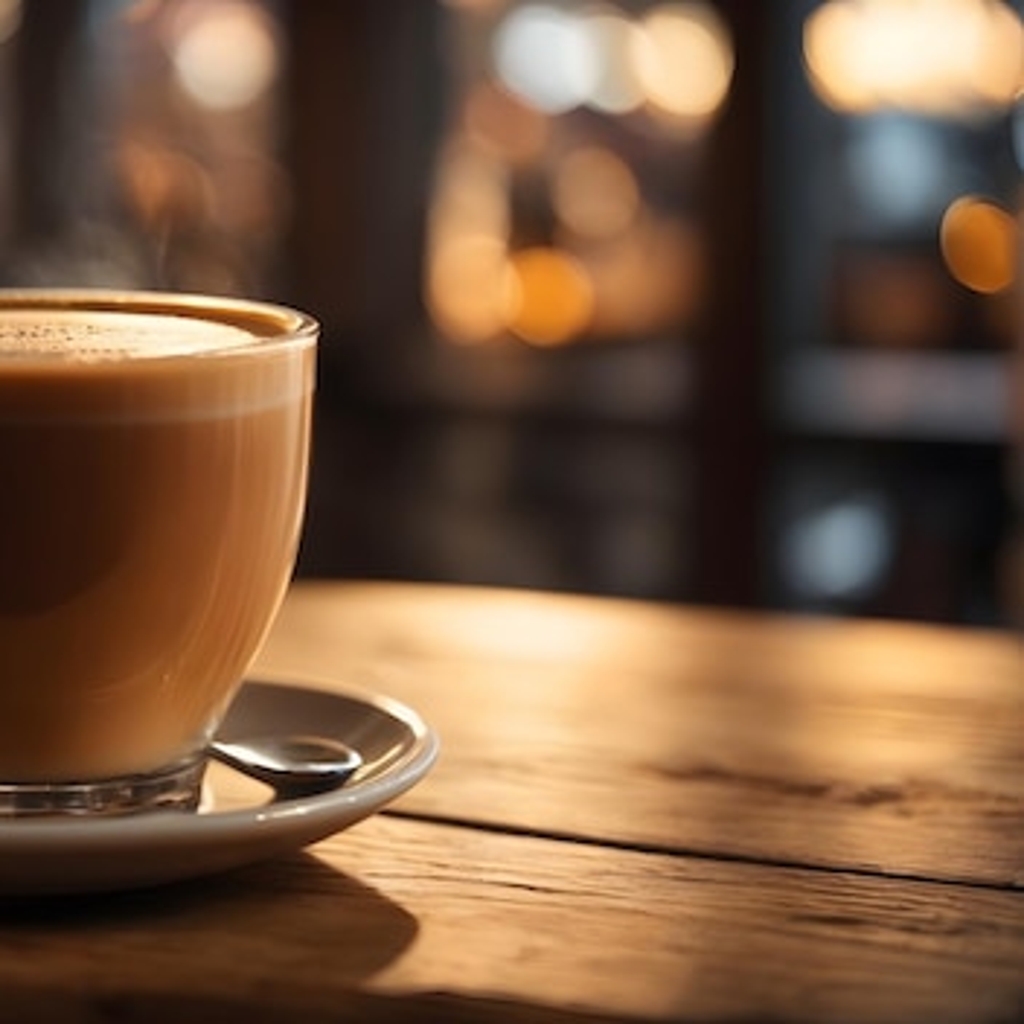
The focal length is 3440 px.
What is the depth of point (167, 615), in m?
0.619
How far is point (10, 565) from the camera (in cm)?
60.4
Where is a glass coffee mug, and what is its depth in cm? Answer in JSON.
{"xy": [18, 530], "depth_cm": 60.1}
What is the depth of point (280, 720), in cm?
69.5
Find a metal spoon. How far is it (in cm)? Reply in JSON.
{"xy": [289, 760], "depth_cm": 65.1}
